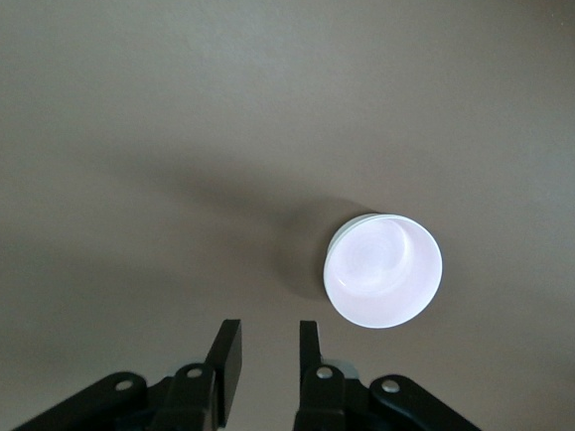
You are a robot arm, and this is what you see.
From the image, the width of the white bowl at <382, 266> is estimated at 123 mm.
